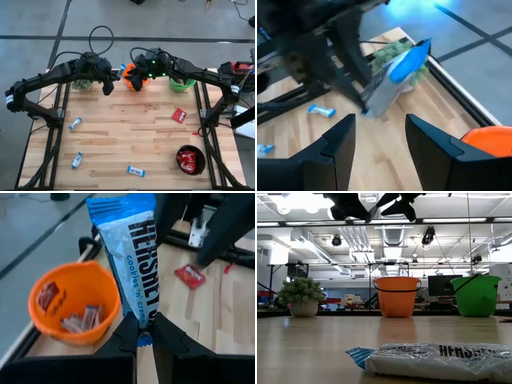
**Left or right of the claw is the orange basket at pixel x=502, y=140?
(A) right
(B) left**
(A)

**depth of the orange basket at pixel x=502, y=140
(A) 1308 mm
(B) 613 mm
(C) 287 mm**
(C)

